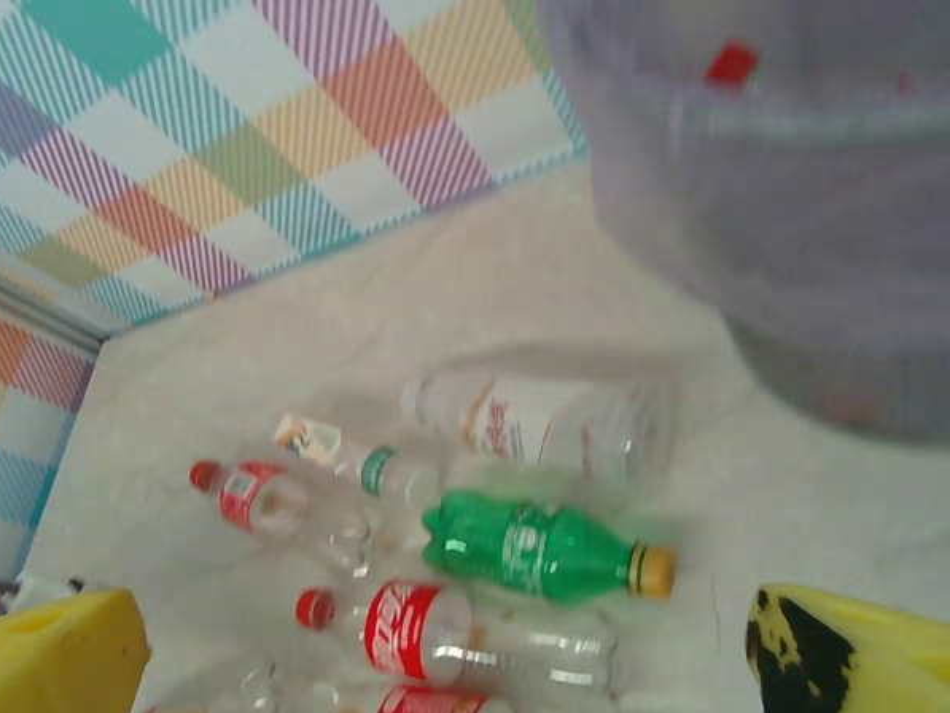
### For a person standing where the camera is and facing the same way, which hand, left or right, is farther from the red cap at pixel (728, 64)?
left

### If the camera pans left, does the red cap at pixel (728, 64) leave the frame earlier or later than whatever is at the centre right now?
earlier

